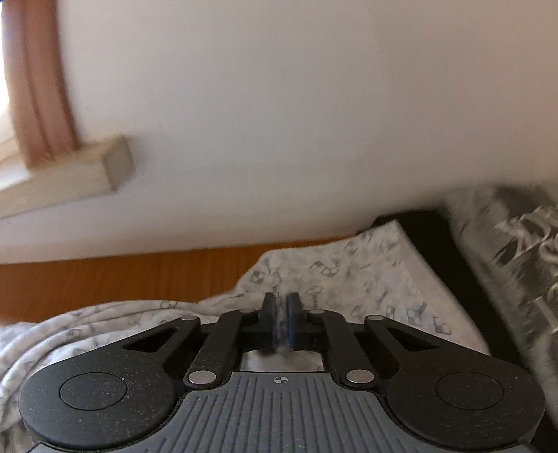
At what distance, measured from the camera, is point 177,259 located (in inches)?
9.06

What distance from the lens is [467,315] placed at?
140 millimetres

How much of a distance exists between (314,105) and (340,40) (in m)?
0.053

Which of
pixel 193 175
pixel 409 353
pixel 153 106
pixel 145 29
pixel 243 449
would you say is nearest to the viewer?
pixel 243 449

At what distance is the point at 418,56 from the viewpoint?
0.155 metres

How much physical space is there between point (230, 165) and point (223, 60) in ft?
0.268

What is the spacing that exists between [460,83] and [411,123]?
0.066 metres

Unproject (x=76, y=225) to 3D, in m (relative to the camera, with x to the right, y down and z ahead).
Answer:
(-0.207, -0.003, 0.215)

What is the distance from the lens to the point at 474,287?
0.153m

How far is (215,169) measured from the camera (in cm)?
20.2

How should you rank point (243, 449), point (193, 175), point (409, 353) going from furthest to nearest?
point (193, 175) → point (409, 353) → point (243, 449)

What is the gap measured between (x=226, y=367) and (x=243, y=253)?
0.579 feet

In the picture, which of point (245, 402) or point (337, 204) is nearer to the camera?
point (245, 402)

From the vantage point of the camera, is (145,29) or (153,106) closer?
(145,29)

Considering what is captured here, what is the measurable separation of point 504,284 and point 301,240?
0.609 ft

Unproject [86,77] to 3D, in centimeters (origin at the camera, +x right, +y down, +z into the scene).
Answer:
(-14.2, -11.2, 13.6)

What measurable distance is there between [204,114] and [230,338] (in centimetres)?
15.7

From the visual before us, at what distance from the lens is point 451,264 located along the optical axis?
0.565 feet

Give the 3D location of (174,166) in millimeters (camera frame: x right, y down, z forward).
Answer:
(-82, -48, 196)

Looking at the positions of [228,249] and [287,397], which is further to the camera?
[228,249]

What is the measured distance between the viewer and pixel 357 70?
16.3 cm

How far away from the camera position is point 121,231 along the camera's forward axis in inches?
8.96

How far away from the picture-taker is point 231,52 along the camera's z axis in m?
0.148
